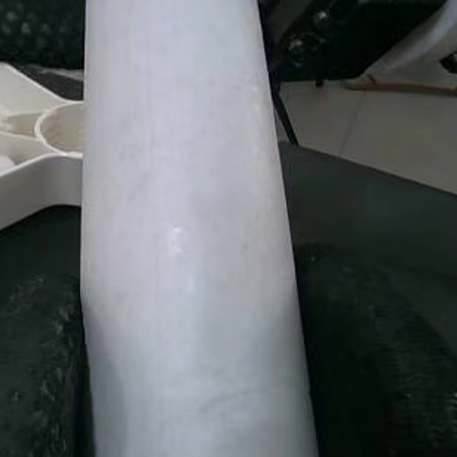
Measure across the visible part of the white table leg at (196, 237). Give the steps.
Actual size: about 3.2 cm
Edge pixels: (81, 242), (290, 234)
Size in pixels = sqrt((290 - 81)^2 + (242 - 234)^2) = 209 px
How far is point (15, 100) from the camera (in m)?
0.36
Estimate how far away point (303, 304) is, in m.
0.09
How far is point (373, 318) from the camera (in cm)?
7.1
